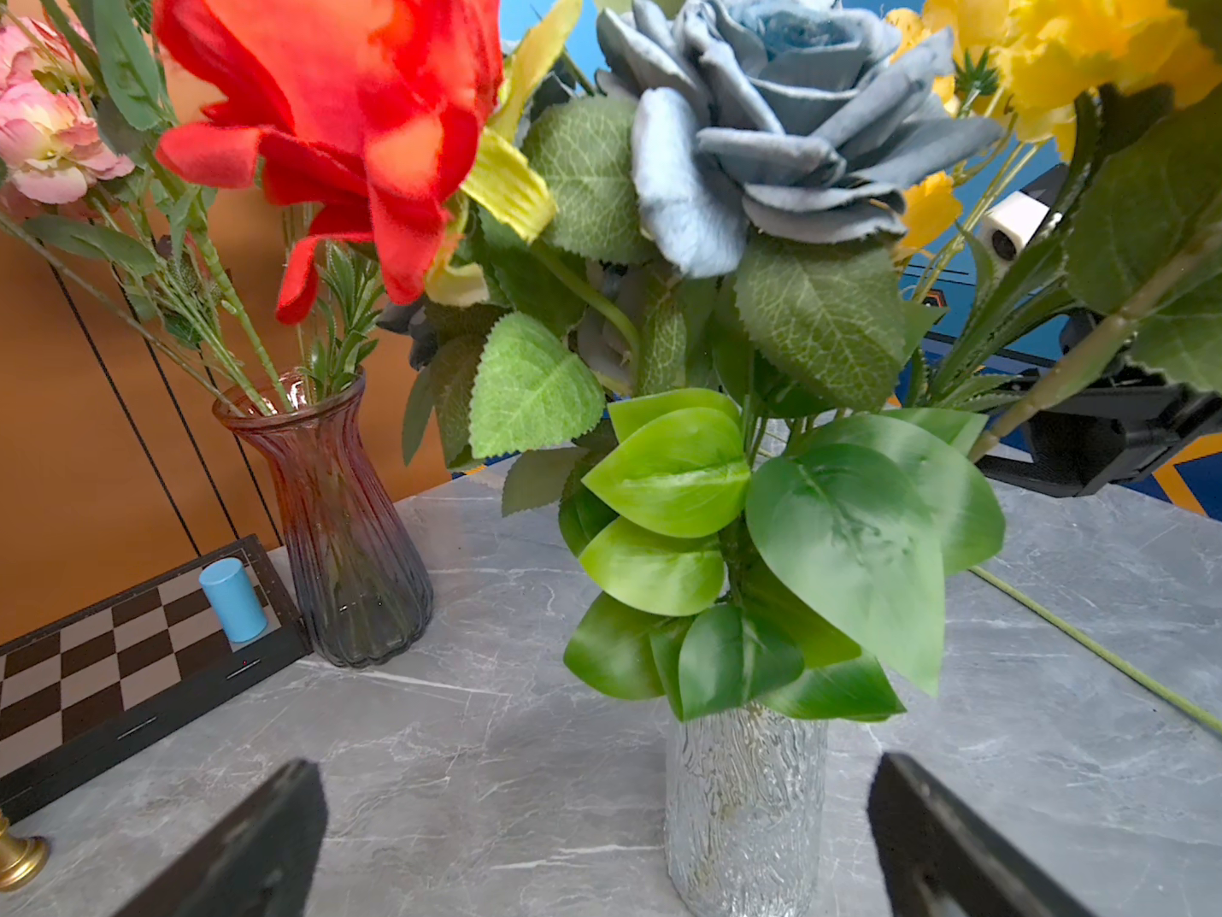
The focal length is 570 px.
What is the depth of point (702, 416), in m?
0.150
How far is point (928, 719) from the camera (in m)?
0.385
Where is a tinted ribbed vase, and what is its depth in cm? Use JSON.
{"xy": [364, 590], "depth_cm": 45.0}
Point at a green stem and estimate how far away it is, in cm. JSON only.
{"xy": [1195, 712], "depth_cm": 36.5}
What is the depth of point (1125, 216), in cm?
13.5
